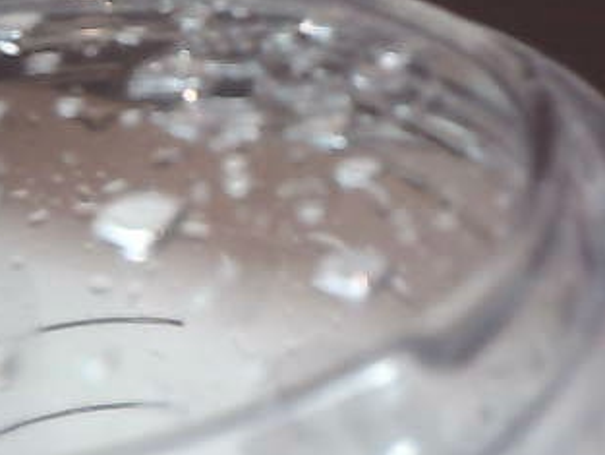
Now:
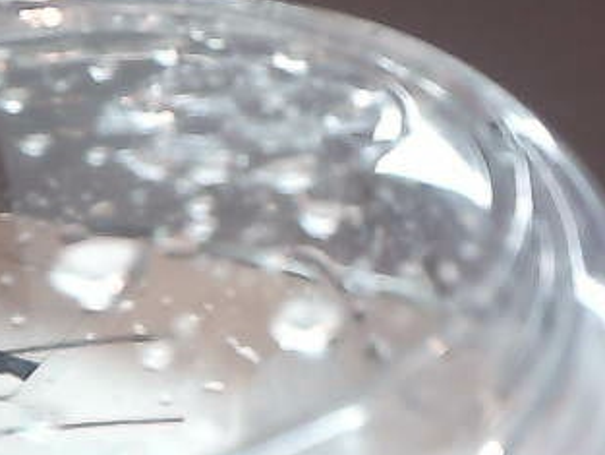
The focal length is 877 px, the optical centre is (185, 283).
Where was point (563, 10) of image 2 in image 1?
out of view
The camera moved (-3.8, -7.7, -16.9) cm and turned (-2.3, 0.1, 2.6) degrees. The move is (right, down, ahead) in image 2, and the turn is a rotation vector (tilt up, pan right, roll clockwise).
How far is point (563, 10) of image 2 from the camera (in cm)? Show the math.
Match in image 1: out of view, so can't triangulate
Depth ≈ 35.0 cm
